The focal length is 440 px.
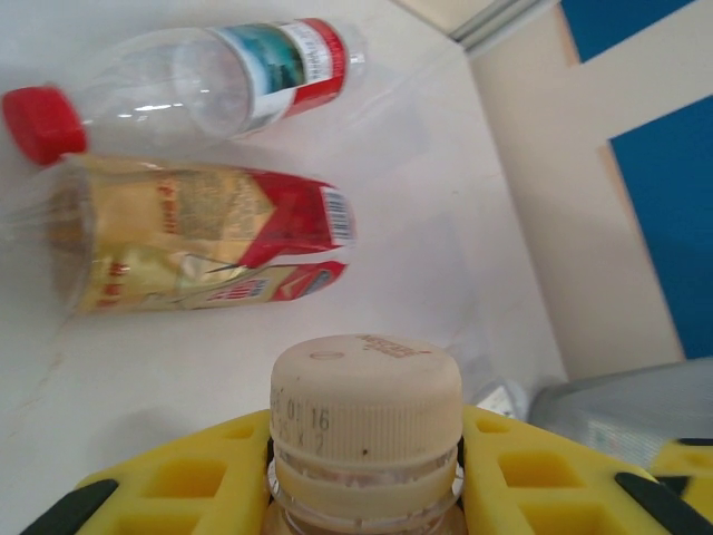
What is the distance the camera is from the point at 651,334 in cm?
54.6

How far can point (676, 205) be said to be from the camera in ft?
1.71

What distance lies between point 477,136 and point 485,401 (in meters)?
0.38

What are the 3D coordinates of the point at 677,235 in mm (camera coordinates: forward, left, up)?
(523, -387, 37)

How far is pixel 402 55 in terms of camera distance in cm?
49.8

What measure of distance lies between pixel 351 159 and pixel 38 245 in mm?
258

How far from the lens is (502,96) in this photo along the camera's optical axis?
0.66 m

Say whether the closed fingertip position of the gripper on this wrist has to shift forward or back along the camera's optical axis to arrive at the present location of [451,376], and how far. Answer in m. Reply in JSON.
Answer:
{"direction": "back", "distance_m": 0.024}

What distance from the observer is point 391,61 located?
47.4 centimetres

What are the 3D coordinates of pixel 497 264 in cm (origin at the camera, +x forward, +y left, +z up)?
(51.8, -16.6, 0.2)

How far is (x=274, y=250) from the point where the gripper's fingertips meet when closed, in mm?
134

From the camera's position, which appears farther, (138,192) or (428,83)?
(428,83)

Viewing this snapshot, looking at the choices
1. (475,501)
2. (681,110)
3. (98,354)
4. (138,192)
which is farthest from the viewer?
(681,110)

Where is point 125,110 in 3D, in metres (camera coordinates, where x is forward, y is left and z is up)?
(0.203, 0.108, 0.073)

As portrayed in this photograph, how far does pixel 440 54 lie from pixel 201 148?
0.44 metres

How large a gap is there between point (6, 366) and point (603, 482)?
211mm

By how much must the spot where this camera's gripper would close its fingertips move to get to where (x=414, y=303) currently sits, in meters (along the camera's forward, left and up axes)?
(0.287, -0.049, 0.003)

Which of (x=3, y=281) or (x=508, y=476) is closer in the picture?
(x=508, y=476)

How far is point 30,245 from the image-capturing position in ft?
0.52

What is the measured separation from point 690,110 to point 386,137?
37.6 cm

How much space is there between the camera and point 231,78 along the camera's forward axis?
0.23m

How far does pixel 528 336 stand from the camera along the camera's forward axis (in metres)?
0.52

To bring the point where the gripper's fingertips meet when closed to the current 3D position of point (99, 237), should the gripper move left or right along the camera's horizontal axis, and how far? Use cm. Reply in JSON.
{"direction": "left", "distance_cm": 9.5}

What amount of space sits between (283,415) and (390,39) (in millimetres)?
509

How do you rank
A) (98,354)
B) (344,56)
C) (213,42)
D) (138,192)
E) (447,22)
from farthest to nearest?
(447,22) → (344,56) → (213,42) → (98,354) → (138,192)

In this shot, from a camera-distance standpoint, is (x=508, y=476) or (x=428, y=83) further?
(x=428, y=83)

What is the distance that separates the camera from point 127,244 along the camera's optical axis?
16.5cm
